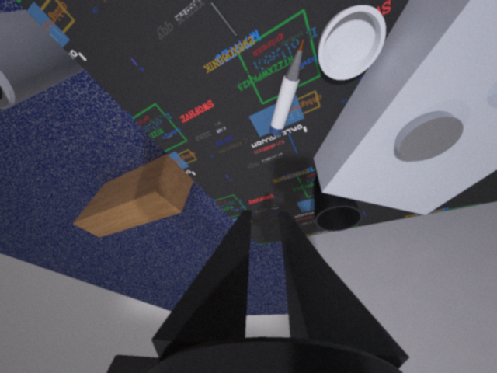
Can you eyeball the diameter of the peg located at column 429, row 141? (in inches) 1.9
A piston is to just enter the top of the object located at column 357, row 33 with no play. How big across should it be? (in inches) 2.1
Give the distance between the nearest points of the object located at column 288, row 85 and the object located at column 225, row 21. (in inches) 2.4
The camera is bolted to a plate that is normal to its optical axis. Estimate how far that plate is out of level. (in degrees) 47
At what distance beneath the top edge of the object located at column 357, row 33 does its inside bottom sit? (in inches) 0.4
